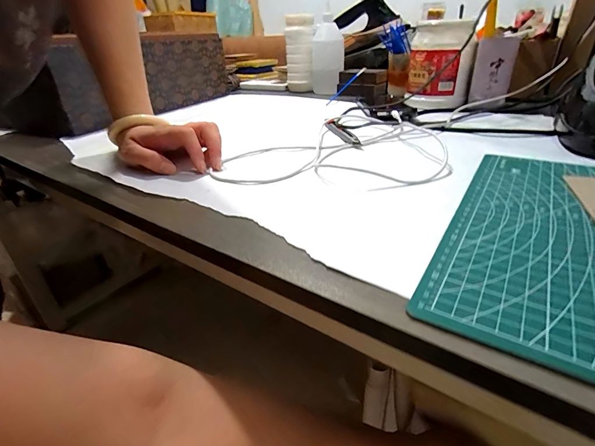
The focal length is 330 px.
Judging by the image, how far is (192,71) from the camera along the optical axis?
2.544 feet

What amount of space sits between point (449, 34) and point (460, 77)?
0.074 m

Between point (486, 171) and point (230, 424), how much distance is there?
1.072 ft

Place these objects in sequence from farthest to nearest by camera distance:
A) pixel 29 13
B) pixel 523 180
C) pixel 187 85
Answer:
pixel 187 85 → pixel 523 180 → pixel 29 13

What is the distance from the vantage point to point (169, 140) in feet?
1.241

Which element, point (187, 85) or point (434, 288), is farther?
point (187, 85)

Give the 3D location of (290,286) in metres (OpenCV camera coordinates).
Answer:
(-0.005, 0.040, 0.206)

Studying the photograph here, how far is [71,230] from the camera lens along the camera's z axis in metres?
1.066

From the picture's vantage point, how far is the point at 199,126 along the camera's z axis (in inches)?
14.75

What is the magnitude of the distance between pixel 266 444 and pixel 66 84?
0.608 metres

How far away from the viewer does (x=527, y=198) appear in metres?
0.284

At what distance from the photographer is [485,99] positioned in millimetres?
580

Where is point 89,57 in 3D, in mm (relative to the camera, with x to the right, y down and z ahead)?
(-257, -205, 409)

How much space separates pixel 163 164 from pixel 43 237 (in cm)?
88.2

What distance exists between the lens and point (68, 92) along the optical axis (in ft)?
1.793

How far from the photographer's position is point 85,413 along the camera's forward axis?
0.182 m

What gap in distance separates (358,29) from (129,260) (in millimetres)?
1032

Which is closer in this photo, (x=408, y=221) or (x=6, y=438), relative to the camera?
(x=6, y=438)

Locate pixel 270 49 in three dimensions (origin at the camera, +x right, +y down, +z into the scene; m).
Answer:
(-0.111, -0.713, 1.362)

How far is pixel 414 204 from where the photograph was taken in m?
0.468

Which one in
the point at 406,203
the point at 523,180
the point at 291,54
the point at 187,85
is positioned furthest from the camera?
the point at 291,54

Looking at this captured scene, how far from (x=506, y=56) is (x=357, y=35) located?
461mm

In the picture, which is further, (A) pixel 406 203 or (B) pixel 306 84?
(B) pixel 306 84
